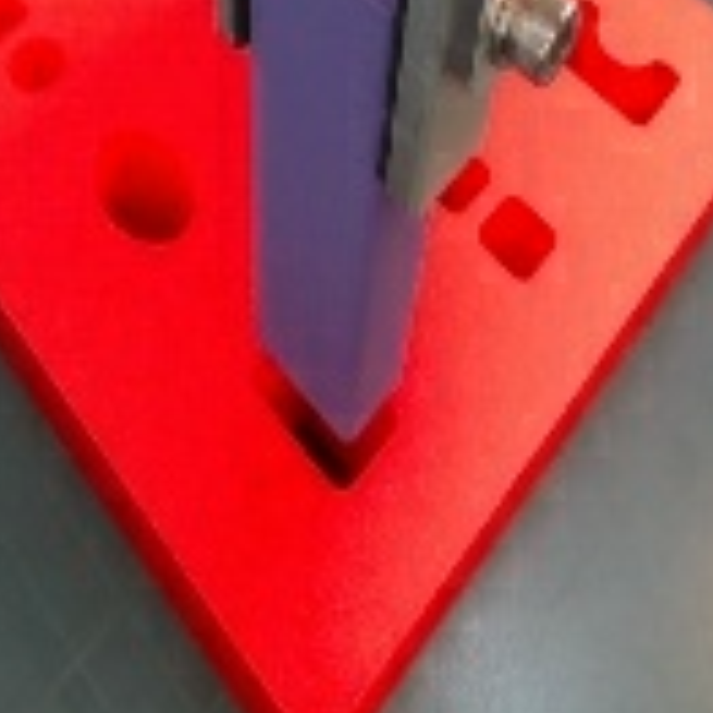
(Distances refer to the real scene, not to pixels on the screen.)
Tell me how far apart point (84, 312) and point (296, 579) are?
8.1 cm

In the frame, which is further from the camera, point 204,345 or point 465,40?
point 204,345

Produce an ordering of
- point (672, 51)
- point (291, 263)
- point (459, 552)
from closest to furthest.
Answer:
point (291, 263)
point (459, 552)
point (672, 51)

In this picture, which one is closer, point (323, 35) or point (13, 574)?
point (323, 35)

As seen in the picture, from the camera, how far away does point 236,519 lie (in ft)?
0.700

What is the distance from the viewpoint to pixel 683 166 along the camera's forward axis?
10.61 inches

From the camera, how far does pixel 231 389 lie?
227 millimetres

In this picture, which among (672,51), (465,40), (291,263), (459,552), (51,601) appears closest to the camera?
(465,40)

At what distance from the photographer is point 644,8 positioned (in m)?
0.295

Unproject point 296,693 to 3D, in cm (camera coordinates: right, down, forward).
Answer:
(-1.4, 5.7, 20.0)

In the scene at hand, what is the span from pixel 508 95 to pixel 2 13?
17.4cm

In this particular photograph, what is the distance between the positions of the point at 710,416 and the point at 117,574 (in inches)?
7.65

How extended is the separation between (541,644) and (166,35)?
0.602ft

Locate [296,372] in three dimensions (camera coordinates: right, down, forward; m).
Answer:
(-0.014, 0.003, 0.198)

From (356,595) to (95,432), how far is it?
7.3cm

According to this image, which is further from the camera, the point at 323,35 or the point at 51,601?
the point at 51,601

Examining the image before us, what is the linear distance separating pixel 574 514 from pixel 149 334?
138 millimetres

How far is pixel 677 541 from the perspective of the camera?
27.5cm

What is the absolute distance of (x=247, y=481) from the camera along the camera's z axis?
21.7 cm

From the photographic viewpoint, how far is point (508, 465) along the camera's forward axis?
22.6 cm

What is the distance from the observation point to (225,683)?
0.241 meters

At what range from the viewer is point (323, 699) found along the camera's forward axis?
200 millimetres

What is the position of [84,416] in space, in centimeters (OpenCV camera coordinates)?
(-7.1, 1.2, 21.9)
